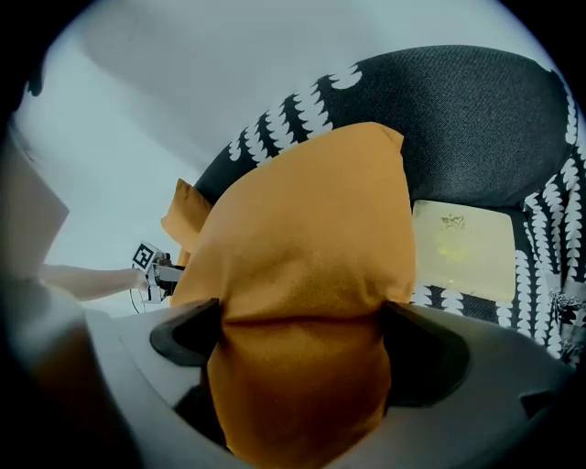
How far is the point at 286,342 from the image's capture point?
7.4 centimetres

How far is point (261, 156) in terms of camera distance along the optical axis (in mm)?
265

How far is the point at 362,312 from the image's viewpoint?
0.08 m

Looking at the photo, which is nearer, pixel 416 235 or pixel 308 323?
pixel 308 323

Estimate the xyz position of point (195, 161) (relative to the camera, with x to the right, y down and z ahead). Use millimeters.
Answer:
(-337, -247, 380)

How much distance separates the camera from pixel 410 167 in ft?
0.57

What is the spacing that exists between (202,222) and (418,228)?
612mm

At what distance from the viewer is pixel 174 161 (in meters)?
0.38

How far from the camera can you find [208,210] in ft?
1.45

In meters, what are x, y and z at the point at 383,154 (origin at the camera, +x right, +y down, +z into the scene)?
(0.087, -0.079, 0.111)

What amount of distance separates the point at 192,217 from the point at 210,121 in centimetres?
31.6

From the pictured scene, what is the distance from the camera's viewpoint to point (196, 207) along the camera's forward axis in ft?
1.35

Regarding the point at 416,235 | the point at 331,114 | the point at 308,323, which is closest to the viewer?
the point at 308,323

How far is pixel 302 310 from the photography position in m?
0.08

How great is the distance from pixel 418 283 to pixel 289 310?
0.26 meters

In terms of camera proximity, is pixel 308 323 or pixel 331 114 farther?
pixel 331 114

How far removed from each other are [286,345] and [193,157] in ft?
1.78
